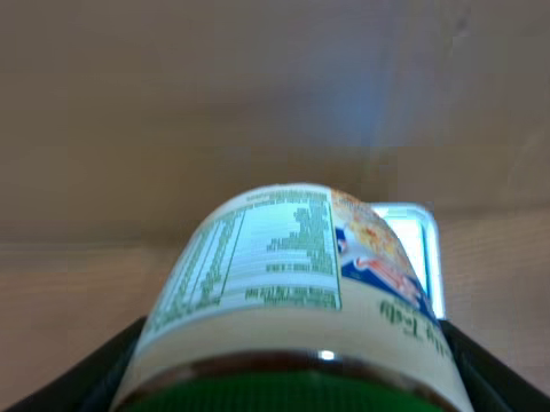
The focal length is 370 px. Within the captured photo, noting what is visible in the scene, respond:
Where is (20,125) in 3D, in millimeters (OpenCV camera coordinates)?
(-190, -60, 282)

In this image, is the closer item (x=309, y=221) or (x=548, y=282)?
(x=309, y=221)

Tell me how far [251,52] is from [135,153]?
0.446ft

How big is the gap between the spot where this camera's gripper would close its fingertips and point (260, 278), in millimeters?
32

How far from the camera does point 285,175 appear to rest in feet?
1.104

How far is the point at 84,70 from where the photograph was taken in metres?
0.242

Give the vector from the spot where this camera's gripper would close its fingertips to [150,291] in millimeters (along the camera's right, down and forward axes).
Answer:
(-132, 55, 298)

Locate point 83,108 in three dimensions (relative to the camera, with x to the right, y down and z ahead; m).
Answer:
(-0.136, -0.070, 0.269)

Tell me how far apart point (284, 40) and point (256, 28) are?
0.019 metres

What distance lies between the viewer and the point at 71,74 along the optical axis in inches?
9.64

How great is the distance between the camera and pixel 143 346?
0.070 metres

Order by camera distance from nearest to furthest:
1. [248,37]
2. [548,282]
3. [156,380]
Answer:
1. [156,380]
2. [248,37]
3. [548,282]

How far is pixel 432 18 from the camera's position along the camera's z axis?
219 millimetres

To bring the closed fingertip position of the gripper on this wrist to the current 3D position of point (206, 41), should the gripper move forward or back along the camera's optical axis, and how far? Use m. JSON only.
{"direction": "forward", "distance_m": 0.132}

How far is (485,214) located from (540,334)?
133 millimetres

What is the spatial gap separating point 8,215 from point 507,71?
1.500ft

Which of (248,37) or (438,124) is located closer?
(248,37)

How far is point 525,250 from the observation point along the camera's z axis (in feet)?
1.250

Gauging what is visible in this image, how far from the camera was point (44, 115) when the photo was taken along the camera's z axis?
0.274 meters

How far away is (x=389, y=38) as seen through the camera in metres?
0.228

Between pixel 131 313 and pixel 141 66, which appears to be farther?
pixel 131 313

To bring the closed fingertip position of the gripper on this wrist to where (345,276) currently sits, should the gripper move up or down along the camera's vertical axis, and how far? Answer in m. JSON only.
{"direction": "up", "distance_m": 0.020}

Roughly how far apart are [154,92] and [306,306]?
0.764 ft

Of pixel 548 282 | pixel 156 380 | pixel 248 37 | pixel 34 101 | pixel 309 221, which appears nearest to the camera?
pixel 156 380

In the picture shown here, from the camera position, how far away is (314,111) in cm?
27.6

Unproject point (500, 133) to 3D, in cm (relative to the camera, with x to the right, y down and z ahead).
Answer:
(18.9, -6.1, 30.4)

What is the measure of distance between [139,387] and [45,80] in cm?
25.3
